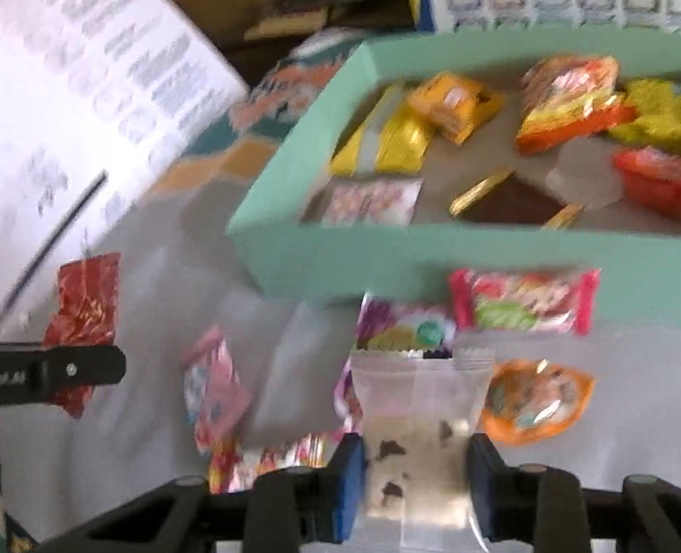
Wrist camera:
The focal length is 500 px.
Prompt: At what distance from the camera does point 621,263 appear?
Response: approximately 0.189 metres

Prompt: Is point 596,216 less than 0.5 metres away from where the picture was taken? (Y/N)
Response: Y

Prompt: Camera distance of point 71,241?
Response: approximately 0.441 metres

Prompt: Which has more distance from the camera: point 652,227 or point 642,80?
Response: point 642,80

Prompt: camera to point 636,324 distance pls
Response: approximately 0.213 metres

Prompt: Point 173,33 is how far from the camera?
Response: approximately 0.536 metres

Prompt: How far does point 71,241 sit from point 173,33?
Response: approximately 0.278 metres

